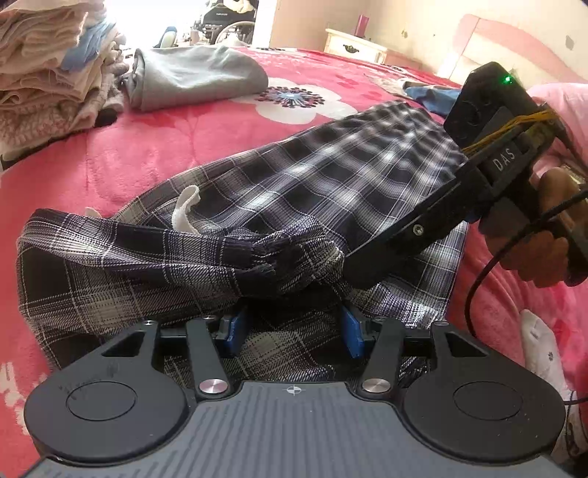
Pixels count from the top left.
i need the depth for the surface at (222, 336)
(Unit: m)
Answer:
The camera is 0.092 metres from the surface at (222, 336).
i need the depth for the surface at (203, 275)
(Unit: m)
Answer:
That's 0.117 metres.
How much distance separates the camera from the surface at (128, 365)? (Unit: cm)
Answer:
Looks like 6.1 centimetres.
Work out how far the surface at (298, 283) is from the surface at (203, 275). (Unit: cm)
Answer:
I get 4.7 centimetres.
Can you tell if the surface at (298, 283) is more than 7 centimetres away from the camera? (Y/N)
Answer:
Y.
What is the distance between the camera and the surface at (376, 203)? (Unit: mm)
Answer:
That's 252 millimetres.
